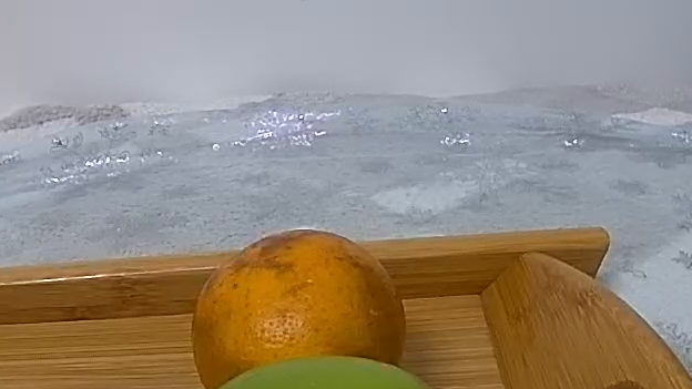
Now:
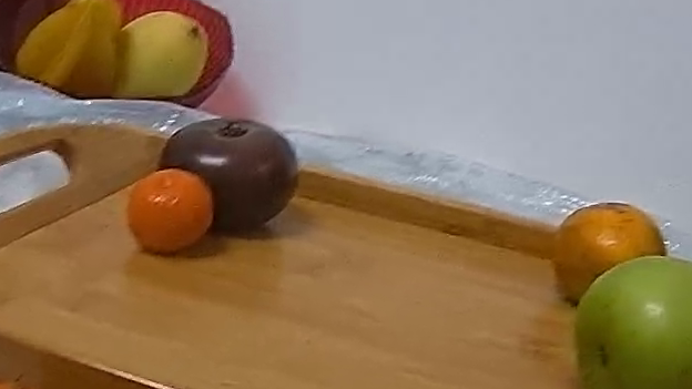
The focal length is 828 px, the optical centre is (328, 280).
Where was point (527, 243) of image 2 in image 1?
[189, 297]
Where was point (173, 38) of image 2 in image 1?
out of view
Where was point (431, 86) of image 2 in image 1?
[106, 9]
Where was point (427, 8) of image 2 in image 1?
out of view
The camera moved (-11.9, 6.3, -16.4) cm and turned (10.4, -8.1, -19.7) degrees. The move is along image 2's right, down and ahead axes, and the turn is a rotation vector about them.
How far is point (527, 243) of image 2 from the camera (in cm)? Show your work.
In image 1: (189, 297)
Lens distortion: small
Without the rotation = (189, 297) rotated by (-10.4, 8.1, 19.7) degrees = (281, 417)
Parallax in x = 281 − 527 = -246 px
Pixels from centre = 281 − 328 = -47 px
Depth = (focal length × move right − pixels from centre × move ahead) / parallax = (828 × (-11.9) − (-47) × (-16.4)) / (-246) = (-9853.2 − 770.8) / (-246) = -10624 / (-246) = 43.2 cm
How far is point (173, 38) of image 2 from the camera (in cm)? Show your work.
In image 1: out of view, so can't triangulate
Depth by eye ≈ 61.8 cm
